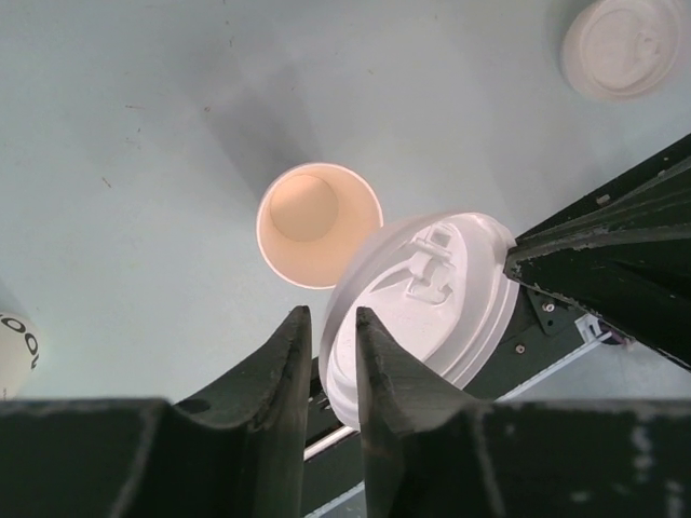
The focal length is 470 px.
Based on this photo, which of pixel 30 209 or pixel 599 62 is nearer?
pixel 30 209

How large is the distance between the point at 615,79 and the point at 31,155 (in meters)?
0.509

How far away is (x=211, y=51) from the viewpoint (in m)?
0.381

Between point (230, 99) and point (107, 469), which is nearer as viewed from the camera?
point (107, 469)

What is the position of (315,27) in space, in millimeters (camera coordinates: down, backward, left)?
(-197, -393, 25)

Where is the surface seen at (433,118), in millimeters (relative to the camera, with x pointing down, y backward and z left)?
(-130, -430, -81)

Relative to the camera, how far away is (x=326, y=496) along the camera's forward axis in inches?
19.47

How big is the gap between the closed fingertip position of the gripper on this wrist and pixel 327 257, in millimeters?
234

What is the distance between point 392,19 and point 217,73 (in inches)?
6.23

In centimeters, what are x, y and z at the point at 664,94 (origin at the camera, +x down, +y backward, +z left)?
(-16.6, -46.9, -32.1)

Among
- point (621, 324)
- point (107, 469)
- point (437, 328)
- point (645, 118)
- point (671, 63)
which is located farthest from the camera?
point (645, 118)

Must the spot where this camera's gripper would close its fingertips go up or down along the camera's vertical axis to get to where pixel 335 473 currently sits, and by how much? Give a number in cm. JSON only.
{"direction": "down", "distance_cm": 21.0}

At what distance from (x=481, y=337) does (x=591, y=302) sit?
0.044 meters

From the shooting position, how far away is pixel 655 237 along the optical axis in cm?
13.9

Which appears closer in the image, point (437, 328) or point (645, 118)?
point (437, 328)

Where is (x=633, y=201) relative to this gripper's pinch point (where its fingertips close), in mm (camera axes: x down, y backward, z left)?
(-37, -2, -98)

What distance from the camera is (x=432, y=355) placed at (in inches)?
7.75

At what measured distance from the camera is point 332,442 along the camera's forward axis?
0.482 m

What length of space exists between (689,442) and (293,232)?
0.401 m

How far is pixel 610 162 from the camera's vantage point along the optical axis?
18.71 inches

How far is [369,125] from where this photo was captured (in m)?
0.420

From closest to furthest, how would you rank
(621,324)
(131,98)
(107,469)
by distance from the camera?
(107,469)
(621,324)
(131,98)

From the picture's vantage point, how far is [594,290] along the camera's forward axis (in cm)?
16.6

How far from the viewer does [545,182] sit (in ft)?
1.532

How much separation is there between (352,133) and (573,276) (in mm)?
289

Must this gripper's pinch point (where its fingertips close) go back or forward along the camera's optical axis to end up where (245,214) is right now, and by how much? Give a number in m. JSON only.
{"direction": "forward", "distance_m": 0.267}

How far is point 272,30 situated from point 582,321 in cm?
42.6
